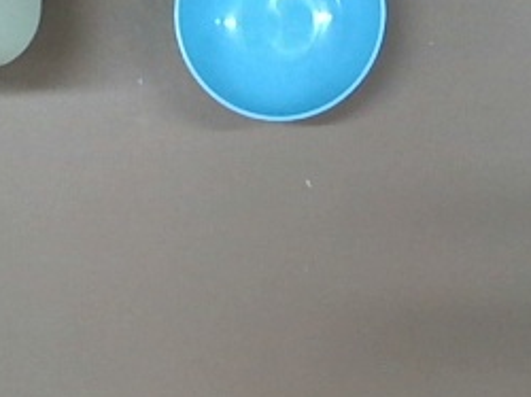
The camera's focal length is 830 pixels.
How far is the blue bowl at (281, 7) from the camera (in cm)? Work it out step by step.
Physical size ≈ 13.7 cm
Edge pixels: (175, 12), (385, 12)
Size in pixels = 385 - 175 = 210 px
Depth = focal length · physical size / size in pixels = 830 · 13.7 / 210 = 54.1 cm
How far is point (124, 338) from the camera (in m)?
0.620
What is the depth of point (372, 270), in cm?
60.6
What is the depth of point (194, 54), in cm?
54.4
